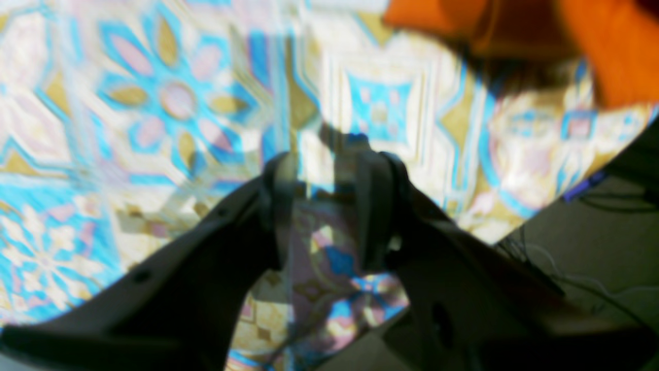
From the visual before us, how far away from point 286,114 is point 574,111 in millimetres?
125

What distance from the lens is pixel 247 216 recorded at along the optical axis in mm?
85

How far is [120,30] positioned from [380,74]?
0.111 meters

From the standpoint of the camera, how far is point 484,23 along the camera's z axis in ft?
0.364

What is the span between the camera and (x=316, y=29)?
11.4cm

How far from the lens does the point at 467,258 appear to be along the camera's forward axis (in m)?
0.064

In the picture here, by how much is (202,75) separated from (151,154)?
0.046m

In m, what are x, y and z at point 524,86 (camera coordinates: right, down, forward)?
(0.081, -0.043, 0.118)

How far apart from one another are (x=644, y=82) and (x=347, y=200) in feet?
0.441

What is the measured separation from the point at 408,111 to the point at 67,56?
0.495ft

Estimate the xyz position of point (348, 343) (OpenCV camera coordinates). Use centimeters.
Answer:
(0.8, 9.4, 16.8)

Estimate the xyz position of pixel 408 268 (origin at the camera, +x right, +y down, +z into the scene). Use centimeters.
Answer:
(2.4, 2.6, 9.0)

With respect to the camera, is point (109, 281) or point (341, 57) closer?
point (341, 57)

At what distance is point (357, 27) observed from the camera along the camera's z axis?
0.114m

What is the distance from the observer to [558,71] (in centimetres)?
11.5

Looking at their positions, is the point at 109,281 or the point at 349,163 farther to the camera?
the point at 109,281

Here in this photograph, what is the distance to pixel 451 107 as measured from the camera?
0.122 m

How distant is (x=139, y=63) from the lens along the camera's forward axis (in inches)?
4.73

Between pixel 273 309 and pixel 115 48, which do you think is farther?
pixel 273 309

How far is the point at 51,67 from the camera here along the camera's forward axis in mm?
122

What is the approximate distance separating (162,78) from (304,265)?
0.111 meters
